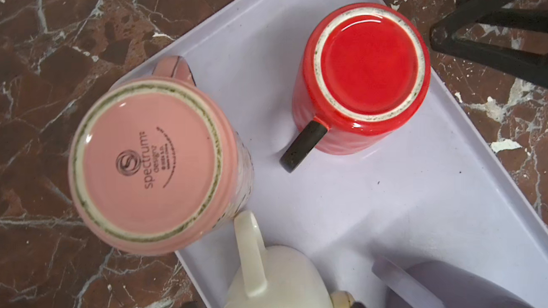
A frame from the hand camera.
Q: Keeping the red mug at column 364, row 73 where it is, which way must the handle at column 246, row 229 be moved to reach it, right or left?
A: right
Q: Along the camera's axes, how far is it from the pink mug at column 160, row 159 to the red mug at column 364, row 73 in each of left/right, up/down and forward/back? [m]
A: right by 0.11, up by 0.05, forward by 0.03
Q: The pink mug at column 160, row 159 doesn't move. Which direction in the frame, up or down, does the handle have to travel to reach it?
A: up
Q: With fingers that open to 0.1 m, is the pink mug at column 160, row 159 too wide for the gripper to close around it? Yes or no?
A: No
